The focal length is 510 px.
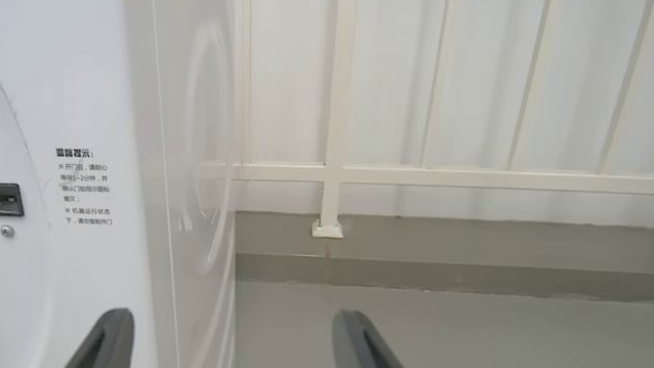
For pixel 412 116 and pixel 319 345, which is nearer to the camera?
pixel 319 345

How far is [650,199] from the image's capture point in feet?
4.994

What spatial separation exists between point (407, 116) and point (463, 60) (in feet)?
0.555

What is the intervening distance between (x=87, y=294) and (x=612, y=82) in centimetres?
135.3

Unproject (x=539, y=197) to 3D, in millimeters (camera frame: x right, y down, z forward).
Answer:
(558, 46, 1504)

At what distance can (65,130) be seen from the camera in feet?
0.895

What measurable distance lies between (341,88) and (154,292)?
963 millimetres

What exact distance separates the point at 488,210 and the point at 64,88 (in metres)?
1.377

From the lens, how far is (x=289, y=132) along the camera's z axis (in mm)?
1343

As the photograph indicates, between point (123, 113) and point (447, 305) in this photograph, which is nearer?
point (123, 113)

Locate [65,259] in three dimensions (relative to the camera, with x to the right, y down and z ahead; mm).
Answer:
(-166, 45, 294)

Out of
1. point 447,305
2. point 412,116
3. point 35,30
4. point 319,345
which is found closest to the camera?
point 35,30

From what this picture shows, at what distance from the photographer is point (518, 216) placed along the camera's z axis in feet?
4.984

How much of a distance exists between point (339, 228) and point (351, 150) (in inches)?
8.21

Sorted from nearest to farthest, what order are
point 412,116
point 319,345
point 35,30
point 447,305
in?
point 35,30 < point 319,345 < point 447,305 < point 412,116

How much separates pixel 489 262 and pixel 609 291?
27.2 cm

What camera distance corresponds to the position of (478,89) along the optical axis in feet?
4.448

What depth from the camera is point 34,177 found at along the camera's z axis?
29.7 centimetres

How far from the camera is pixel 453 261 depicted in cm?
123.5

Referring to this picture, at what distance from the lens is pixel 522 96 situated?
4.201 feet

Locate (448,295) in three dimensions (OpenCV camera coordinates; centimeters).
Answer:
(28.1, 26.5, 123.4)

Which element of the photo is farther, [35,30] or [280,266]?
[280,266]

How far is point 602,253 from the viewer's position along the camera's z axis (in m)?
1.336
